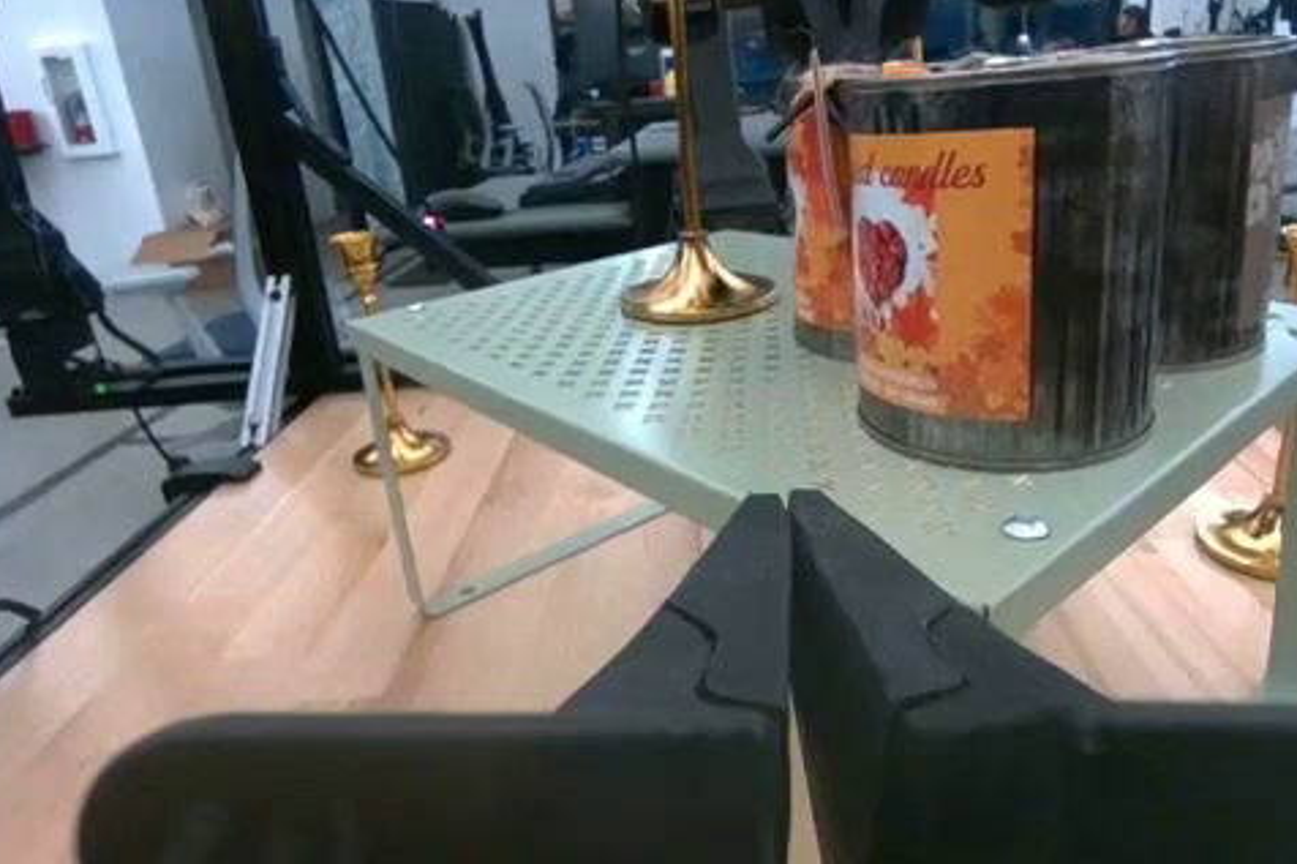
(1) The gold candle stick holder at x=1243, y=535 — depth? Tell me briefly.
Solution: Around 17.2 in.
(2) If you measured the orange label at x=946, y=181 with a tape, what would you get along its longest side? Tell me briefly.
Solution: Estimated 2.3 in.
